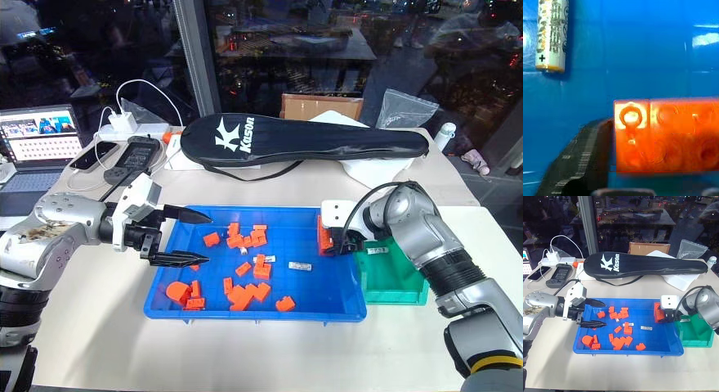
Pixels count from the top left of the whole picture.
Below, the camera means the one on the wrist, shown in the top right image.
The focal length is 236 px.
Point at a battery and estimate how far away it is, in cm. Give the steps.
Location: (552, 25)
Edges: (537, 25), (567, 27)
Span in pixels = √((567 - 537)² + (27 - 25)²) = 30 px
Actual span ≈ 1.5 cm
Distance from the camera = focal length × actual span / span in pixels = 236 × 1.5 / 30 = 11.8 cm
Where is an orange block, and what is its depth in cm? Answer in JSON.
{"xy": [670, 136], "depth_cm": 10.1}
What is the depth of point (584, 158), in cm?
6.9
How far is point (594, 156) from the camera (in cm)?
7.4
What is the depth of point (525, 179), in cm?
12.3
